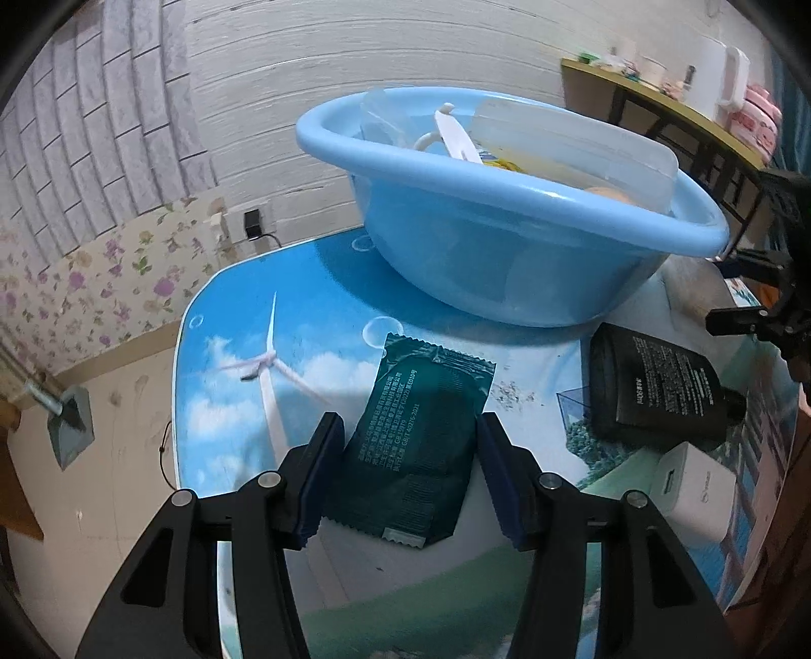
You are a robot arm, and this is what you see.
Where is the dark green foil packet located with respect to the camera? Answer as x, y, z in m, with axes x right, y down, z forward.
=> (0.005, 0.039, 0.114)
